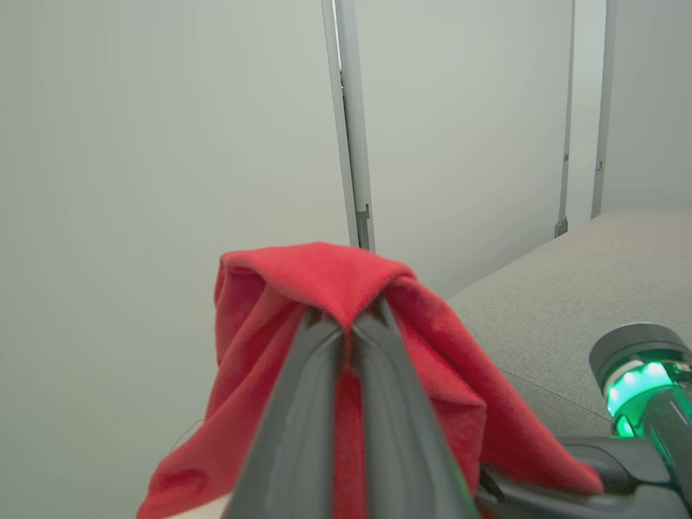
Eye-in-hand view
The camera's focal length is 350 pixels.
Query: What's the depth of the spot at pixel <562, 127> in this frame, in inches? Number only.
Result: 52.4
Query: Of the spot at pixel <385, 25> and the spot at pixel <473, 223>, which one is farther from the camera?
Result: spot at pixel <473, 223>
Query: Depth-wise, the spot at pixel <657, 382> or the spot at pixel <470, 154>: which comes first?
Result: spot at pixel <657, 382>
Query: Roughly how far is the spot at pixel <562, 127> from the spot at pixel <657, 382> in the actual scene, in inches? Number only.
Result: 59.4
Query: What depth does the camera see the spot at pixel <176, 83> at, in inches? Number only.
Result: 20.8
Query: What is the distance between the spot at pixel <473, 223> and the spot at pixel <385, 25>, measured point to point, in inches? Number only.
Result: 24.5
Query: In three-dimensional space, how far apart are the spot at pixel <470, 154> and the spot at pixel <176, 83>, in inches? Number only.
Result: 31.0
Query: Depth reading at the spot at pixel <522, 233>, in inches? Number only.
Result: 51.7
